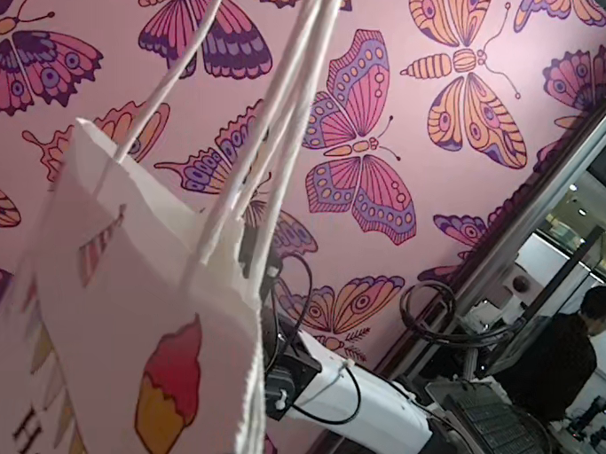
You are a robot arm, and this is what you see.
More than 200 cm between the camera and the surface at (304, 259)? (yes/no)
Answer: no
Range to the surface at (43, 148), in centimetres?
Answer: 75.4 cm
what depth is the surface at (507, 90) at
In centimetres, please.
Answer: 84.3 cm
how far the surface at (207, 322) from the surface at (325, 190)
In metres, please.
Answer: 0.745 m
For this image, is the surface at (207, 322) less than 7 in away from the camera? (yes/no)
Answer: yes
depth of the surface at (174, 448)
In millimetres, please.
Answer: 99 mm
